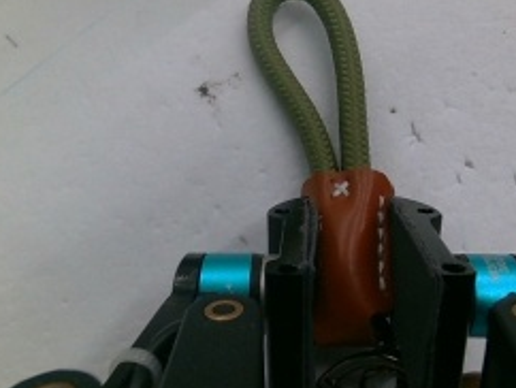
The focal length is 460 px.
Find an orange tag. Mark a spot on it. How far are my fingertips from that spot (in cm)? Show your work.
Where the fingertips would meet: at (344, 246), depth ≈ 11.4 cm
Orange tag: at (350, 192), depth ≈ 9.5 cm
Ahead = object depth − fingertip depth = 9.5 − 11.4 = -1.9 cm
Right of the fingertips ≈ 0.0 cm
Down from the fingertips ≈ -1.2 cm
Straight-line distance = √(ahead² + right² + down²) = √((-1.9)² + 0.0² + (-1.2)²) = 2.2 cm
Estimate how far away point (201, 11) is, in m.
0.14
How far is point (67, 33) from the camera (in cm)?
13.3
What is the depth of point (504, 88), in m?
0.14
